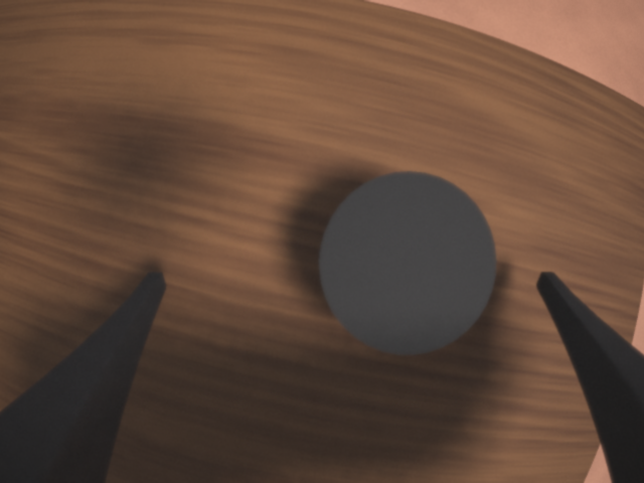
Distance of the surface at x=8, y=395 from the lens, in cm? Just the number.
11.2
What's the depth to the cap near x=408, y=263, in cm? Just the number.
8.6
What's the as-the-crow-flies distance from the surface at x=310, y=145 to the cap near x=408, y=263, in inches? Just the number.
2.0
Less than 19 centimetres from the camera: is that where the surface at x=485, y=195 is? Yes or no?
yes
